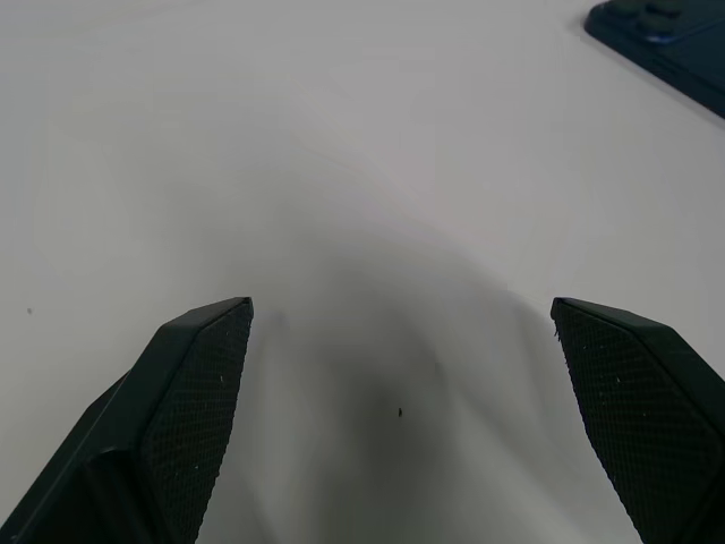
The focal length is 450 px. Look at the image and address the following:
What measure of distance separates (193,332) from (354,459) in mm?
51

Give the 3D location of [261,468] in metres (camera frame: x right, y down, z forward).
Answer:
(-0.023, 0.044, 0.099)

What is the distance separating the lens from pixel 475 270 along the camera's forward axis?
0.419 feet

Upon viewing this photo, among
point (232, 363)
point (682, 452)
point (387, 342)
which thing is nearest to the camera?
point (682, 452)

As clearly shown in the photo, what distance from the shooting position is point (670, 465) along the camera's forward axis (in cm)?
6.4

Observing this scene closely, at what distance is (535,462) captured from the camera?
102mm

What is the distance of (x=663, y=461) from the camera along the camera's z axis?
0.065m

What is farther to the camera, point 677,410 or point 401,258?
point 401,258

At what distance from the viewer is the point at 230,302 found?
95 millimetres

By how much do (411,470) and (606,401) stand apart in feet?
0.148

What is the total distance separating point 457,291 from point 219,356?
0.069 m

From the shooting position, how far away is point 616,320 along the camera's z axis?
79mm

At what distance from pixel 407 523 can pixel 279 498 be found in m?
0.028

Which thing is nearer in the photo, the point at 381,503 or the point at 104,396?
the point at 104,396

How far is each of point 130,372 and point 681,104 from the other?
0.220 metres

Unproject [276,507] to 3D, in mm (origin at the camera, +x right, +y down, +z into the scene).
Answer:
(-18, 51, 95)

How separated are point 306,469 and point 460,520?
0.116 ft

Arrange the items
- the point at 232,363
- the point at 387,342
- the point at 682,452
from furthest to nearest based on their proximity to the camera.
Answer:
the point at 387,342 → the point at 232,363 → the point at 682,452

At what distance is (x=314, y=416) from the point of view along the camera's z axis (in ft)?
0.349

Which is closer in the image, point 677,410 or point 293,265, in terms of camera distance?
point 677,410

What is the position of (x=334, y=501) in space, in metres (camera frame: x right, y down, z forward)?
(-0.006, 0.050, 0.097)

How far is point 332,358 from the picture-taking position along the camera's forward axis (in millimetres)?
114

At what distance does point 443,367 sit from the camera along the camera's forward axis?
11.4cm
